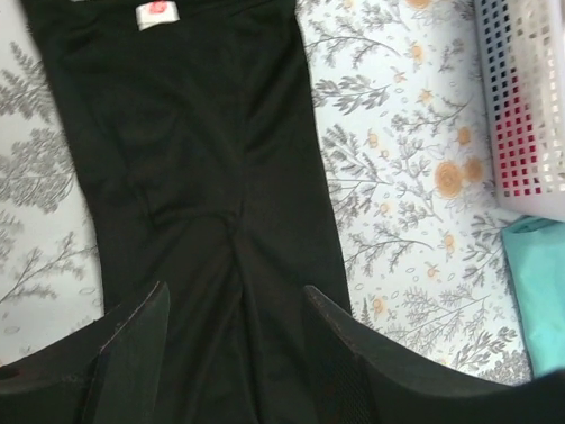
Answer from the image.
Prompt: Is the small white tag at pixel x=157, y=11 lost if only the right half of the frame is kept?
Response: Yes

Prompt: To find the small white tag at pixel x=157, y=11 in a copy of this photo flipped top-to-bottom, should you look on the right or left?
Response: Left

